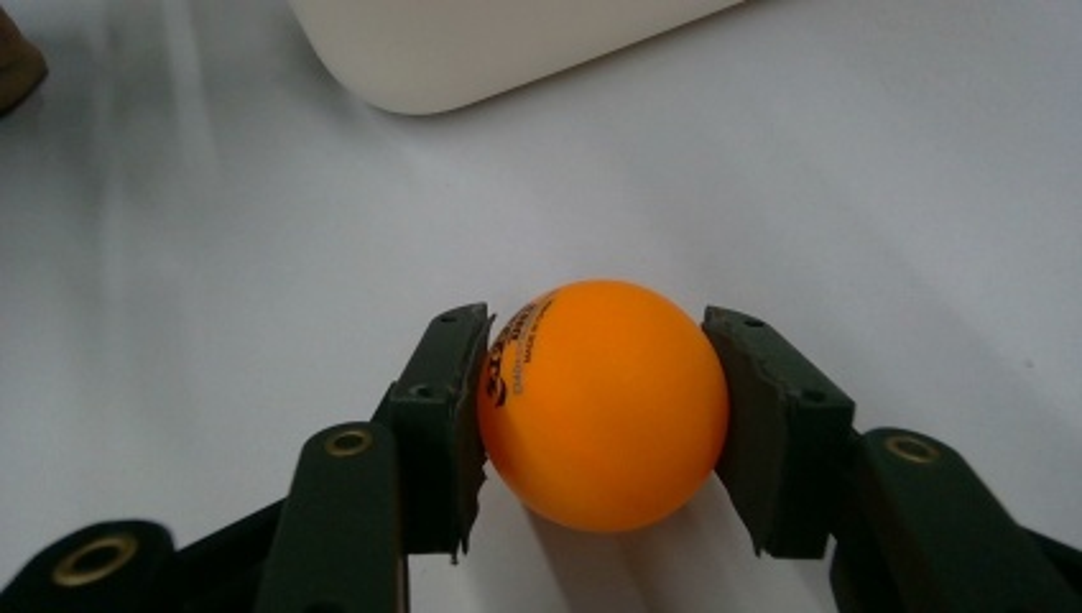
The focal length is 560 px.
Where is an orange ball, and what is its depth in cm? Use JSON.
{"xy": [603, 397], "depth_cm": 6.4}
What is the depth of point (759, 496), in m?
0.069
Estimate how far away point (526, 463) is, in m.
0.068
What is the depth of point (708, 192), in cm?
15.0
